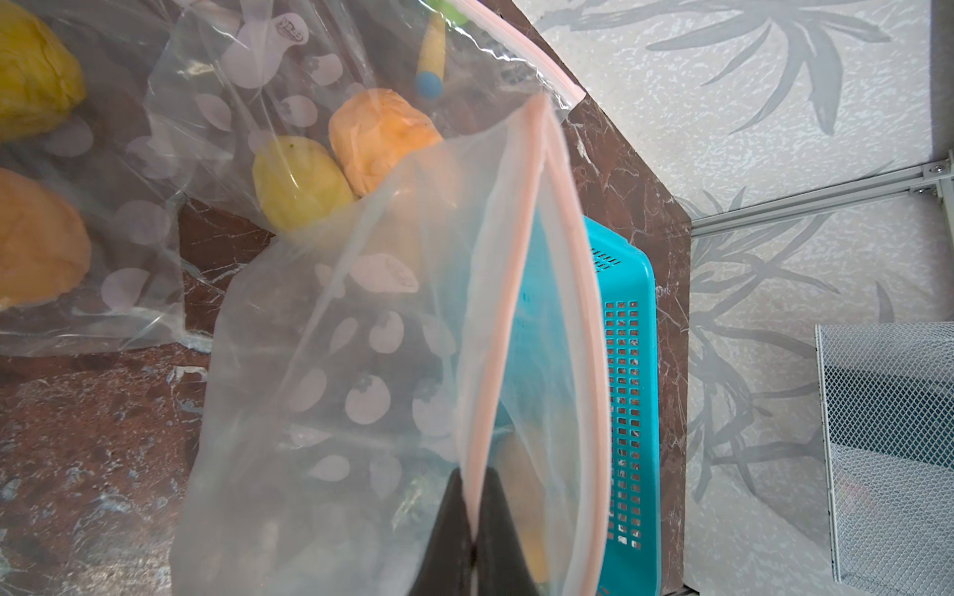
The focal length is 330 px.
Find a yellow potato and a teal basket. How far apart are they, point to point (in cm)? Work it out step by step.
Yellow potato: at (303, 189), depth: about 18.5 cm
Teal basket: at (631, 576), depth: about 34.6 cm
Gap across the image: about 41.7 cm
Depth gap = 34.6 - 18.5 = 16.1 cm
Straight-line distance = sqrt(gap across the image^2 + depth gap^2) = sqrt(41.7^2 + 16.1^2) = 44.7 cm
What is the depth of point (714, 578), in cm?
62.7
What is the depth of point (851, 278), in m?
0.613
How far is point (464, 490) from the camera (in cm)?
8.1
